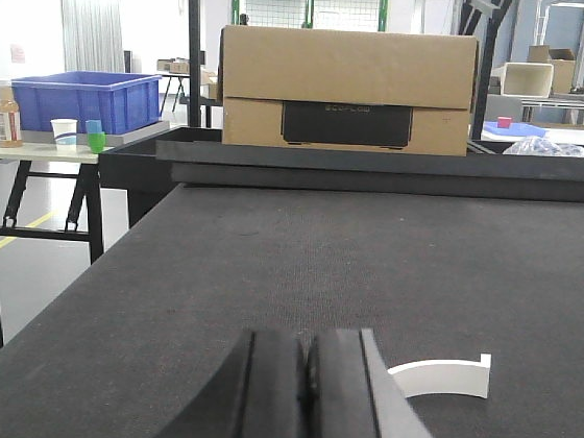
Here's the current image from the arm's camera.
longest extent of the cardboard box at (x=325, y=89)	460 mm.
width (the cardboard box at (x=325, y=89))	211 mm.
the cardboard box at (x=325, y=89) vs the white curved PVC pipe farther	The cardboard box.
